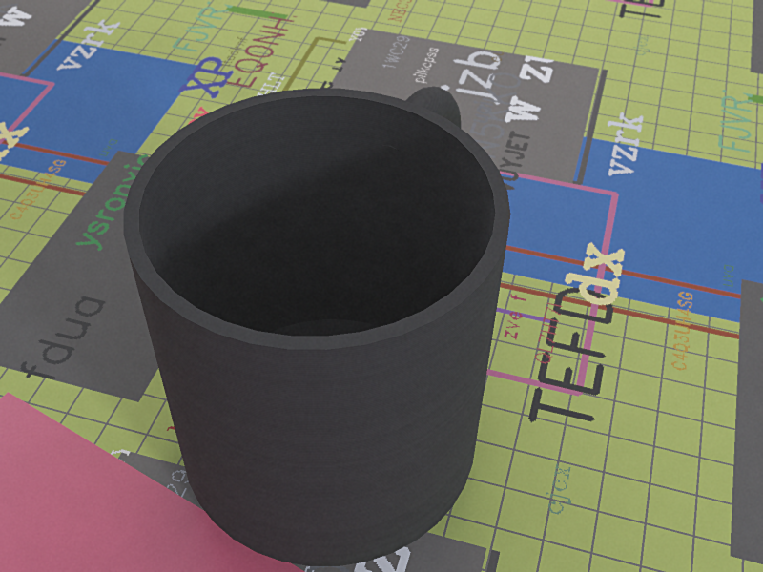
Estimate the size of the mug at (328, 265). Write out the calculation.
True span ≈ 10.9 cm
Opposite edges: (282, 90), (403, 547)
Apparent span = √((403 − 282)² + (547 − 90)²) = 473 px
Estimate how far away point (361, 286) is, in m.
0.253
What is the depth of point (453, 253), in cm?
22.1
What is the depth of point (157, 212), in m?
0.196
